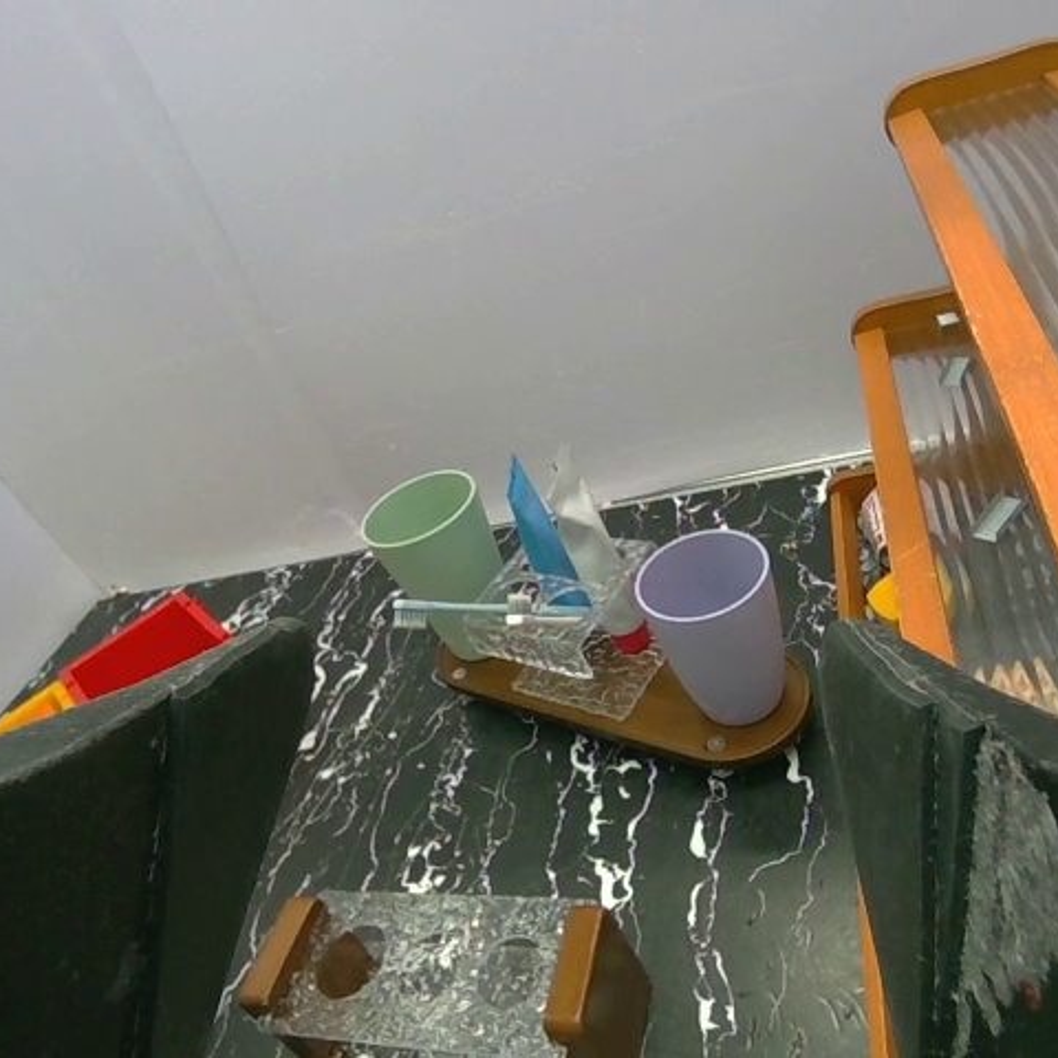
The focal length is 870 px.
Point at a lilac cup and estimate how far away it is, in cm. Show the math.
Position in the image: (706, 594)
Opposite edges: (683, 536), (766, 712)
Size in the image = sqrt((766 - 683)**2 + (712 - 536)**2) = 195 px
Real size ~ 11.6 cm
Depth = focal length * real size / size in the image = 870 * 11.6 / 195 = 51.8 cm
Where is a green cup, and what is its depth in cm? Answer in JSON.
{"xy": [450, 549], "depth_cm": 59.2}
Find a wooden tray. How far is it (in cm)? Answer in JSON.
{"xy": [666, 726], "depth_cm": 55.4}
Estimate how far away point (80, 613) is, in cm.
101.9
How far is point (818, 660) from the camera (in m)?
0.590
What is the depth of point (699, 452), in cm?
81.7
